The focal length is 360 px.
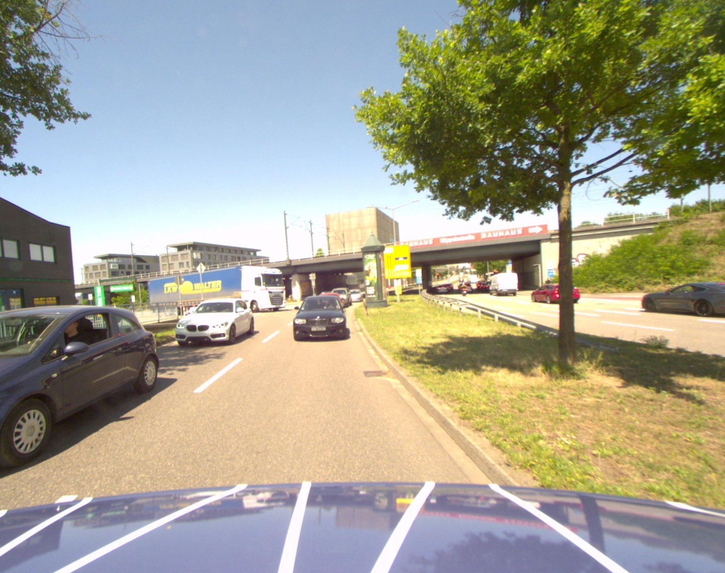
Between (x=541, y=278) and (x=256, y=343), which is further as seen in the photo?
(x=541, y=278)

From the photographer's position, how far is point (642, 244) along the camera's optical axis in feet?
129

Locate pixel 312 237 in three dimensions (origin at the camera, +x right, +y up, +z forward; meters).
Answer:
(-10.24, 9.37, 70.24)

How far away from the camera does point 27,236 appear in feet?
63.7

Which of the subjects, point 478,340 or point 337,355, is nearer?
point 337,355

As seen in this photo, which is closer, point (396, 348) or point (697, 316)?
point (396, 348)

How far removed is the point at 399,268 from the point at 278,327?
64.6 ft

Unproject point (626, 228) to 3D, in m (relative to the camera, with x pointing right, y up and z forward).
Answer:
(27.20, 5.93, 43.79)

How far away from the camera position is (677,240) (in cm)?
3927

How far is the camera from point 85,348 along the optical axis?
14.4 feet

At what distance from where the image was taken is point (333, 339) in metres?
12.6

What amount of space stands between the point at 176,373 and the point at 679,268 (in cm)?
4040

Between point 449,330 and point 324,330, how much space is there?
15.5 feet

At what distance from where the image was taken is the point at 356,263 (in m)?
58.1

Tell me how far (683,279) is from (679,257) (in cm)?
291

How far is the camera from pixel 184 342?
33.5 feet

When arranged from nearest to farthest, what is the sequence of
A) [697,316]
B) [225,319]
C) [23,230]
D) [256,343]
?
[225,319] → [256,343] → [697,316] → [23,230]

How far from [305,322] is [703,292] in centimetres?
1618

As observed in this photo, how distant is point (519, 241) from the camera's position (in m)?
47.6

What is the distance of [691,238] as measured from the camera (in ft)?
123

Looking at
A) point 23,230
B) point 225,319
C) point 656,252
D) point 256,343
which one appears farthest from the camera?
point 656,252

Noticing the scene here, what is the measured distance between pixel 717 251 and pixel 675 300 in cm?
2427

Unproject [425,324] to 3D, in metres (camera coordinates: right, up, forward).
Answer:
(2.50, -1.61, 15.98)
